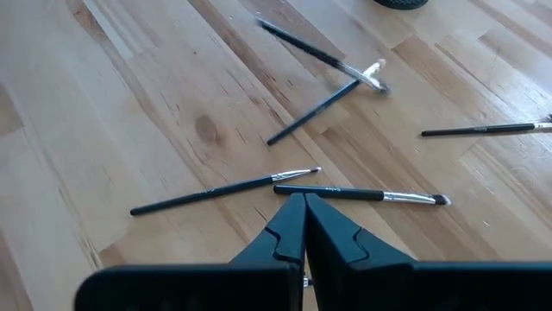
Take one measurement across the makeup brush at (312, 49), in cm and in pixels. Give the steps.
Real size: about 14.8 cm
Edges: (257, 20), (387, 89)
Apparent size = sqrt((387 - 257)^2 + (89 - 20)^2) = 147 px
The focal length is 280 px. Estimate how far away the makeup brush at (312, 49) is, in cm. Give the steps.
Depth = focal length * real size / apparent size = 280 * 14.8 / 147 = 28.2 cm
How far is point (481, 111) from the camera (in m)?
0.257
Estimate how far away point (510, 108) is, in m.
0.261
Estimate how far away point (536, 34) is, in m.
0.304
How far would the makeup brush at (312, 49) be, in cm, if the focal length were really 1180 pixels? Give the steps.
Depth = focal length * real size / apparent size = 1180 * 14.8 / 147 = 118.8 cm
